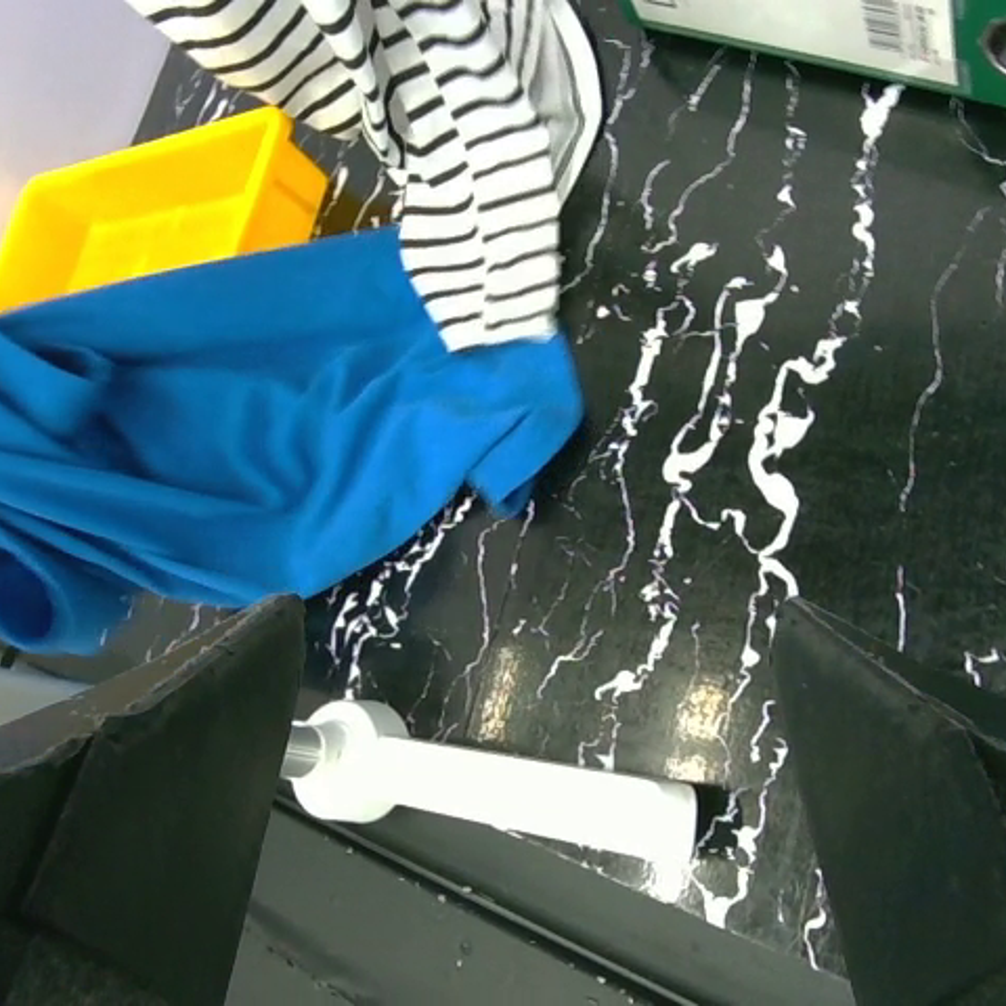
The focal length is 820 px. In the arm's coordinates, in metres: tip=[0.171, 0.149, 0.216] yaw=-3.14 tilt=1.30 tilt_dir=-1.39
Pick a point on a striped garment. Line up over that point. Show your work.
Striped garment: pixel (472, 95)
Going straight down, the gripper lands at: (829, 728)
Error right in the image ≈ -0.114 m
Error up in the image ≈ 0.309 m
Image right, in the arm's axes = (cos(yaw), sin(yaw)) = (cos(-3.14), sin(-3.14)) = (-1.000, -0.002)
Image up, in the arm's axes = (-sin(yaw), cos(yaw)) = (0.002, -1.000)
Move = error right × image right + error up × image up = -0.114 × (-1.000, -0.002) + 0.309 × (0.002, -1.000) = (0.115, -0.309) m
Target = tip + move = (0.171, 0.149) + (0.115, -0.309) = (0.286, -0.160) m
Length of the move = √(0.115² + (-0.309)²) = 0.330 m
Lined up before the move (within 0.02 m)? 0.330 ≥ 0.02, so no
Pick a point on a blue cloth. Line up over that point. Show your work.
Blue cloth: pixel (225, 430)
Going straight down, the gripper lands at: (829, 728)
Error right in the image ≈ -0.291 m
Error up in the image ≈ 0.174 m
Image right, in the arm's axes = (cos(yaw), sin(yaw)) = (cos(-3.14), sin(-3.14)) = (-1.000, -0.002)
Image up, in the arm's axes = (-sin(yaw), cos(yaw)) = (0.002, -1.000)
Move = error right × image right + error up × image up = -0.291 × (-1.000, -0.002) + 0.174 × (0.002, -1.000) = (0.291, -0.173) m
Target = tip + move = (0.171, 0.149) + (0.291, -0.173) = (0.462, -0.024) m
Length of the move = √(0.291² + (-0.173)²) = 0.339 m
Lined up before the move (within 0.02 m)? 0.339 ≥ 0.02, so no
